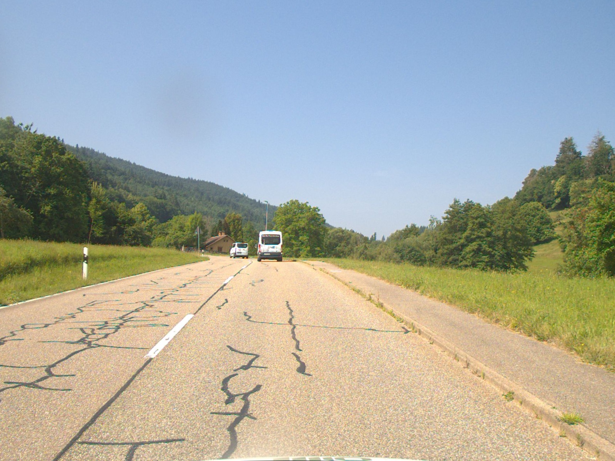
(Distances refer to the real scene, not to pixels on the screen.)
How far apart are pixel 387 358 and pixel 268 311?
15.3 feet

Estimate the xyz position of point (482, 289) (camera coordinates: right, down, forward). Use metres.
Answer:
(3.93, 1.27, 14.12)

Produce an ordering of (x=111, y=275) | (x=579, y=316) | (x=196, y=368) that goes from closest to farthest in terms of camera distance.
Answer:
1. (x=196, y=368)
2. (x=579, y=316)
3. (x=111, y=275)

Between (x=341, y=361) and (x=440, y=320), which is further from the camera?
(x=440, y=320)

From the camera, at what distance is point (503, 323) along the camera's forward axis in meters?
10.2

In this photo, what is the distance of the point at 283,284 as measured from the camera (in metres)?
19.1

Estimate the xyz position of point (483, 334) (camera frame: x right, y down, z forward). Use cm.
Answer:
(253, 143, 902)

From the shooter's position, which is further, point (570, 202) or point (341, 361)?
point (570, 202)

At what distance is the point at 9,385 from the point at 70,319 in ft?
15.6

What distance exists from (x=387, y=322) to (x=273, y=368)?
4.21m

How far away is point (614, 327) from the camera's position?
26.8 feet

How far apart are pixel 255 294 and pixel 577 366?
378 inches

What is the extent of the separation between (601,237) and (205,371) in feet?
88.1

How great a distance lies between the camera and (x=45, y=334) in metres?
9.04

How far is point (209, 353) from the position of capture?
773 cm

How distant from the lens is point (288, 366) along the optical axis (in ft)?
23.5

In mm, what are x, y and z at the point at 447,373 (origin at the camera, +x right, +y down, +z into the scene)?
(1549, 1512, 6926)

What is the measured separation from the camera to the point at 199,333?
9.21 m

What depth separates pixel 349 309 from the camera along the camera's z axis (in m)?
12.7

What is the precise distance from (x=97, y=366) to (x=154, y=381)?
3.12ft

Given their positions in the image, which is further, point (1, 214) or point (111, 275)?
point (1, 214)

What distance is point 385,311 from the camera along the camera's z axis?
12235 millimetres

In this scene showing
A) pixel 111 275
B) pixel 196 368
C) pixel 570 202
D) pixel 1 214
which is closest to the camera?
pixel 196 368
